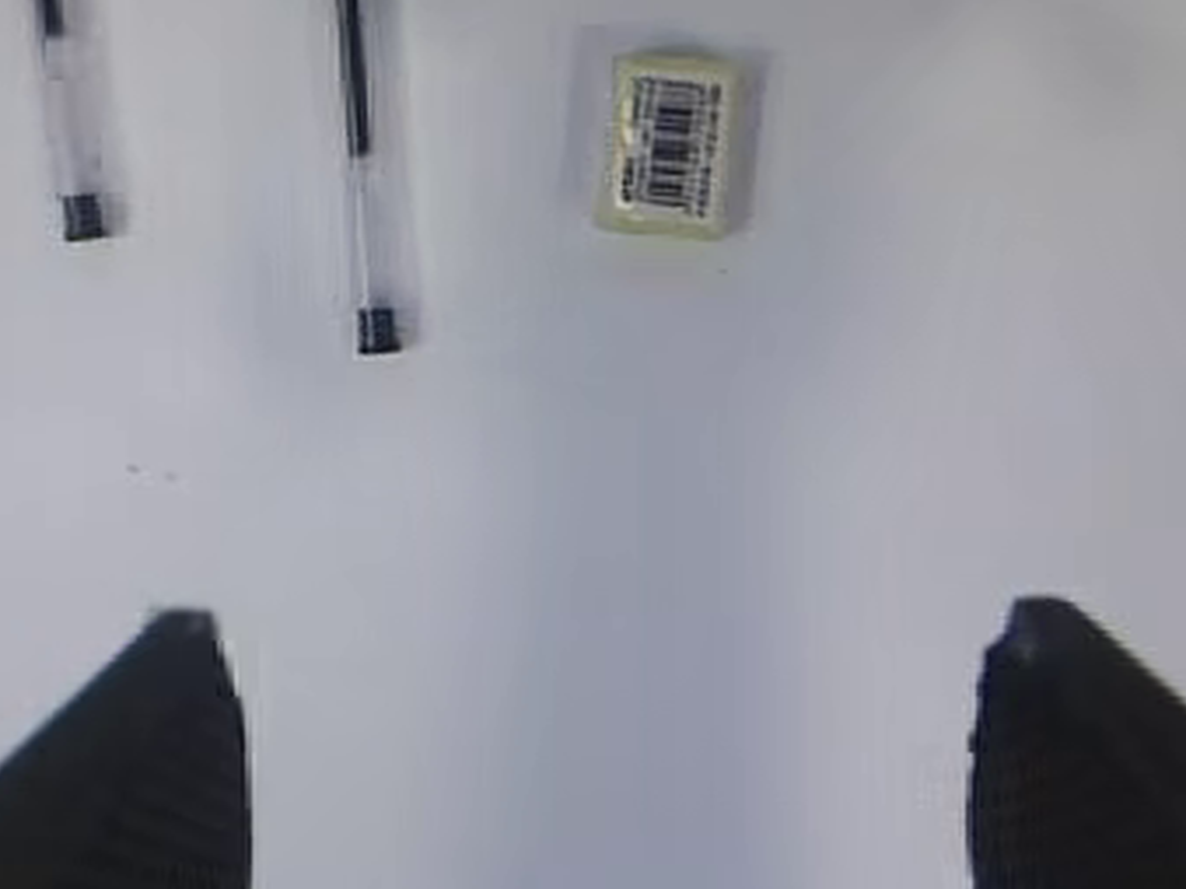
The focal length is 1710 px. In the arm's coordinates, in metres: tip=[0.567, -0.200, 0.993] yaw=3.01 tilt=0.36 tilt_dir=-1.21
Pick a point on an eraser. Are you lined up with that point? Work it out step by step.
Eraser: at (673, 141)
Going straight down, the gripper lands at: (762, 316)
Gap right in the picture ≈ -0.015 m
Gap up in the picture ≈ 0.032 m
Picture right, in the arm's axes = (cos(yaw), sin(yaw)) = (cos(3.01), sin(3.01)) = (-0.991, 0.131)
Picture up, in the arm's axes = (-sin(yaw), cos(yaw)) = (-0.131, -0.991)
Move = gap right × picture right + gap up × picture up = -0.015 × (-0.991, 0.131) + 0.032 × (-0.131, -0.991) = (0.011, -0.034) m
New position = tip + move = (0.567, -0.200) + (0.011, -0.034) = (0.578, -0.234) m
Distance to move = √(0.011² + (-0.034)²) = 0.036 m
Lined up (within 0.02 m)? 0.036 ≥ 0.02, so no
